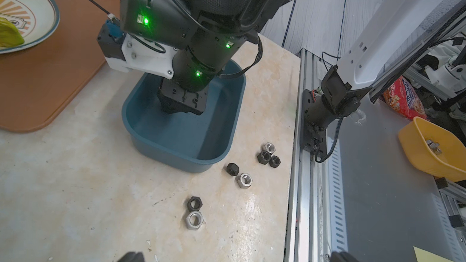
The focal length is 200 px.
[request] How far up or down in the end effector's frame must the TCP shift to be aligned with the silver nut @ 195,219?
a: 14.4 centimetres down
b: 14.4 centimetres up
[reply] a
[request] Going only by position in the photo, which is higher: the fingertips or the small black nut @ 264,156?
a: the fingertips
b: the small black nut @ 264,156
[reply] b
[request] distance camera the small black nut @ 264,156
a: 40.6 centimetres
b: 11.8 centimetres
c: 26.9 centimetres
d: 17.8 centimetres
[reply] a
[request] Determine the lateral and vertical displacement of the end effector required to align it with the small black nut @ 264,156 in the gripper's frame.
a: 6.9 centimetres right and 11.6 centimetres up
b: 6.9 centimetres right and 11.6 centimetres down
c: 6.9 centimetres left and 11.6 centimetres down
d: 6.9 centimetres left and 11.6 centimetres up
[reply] b
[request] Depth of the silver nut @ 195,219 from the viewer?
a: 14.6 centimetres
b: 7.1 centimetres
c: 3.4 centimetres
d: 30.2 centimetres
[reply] d
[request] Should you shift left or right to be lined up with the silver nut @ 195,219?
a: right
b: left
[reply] b
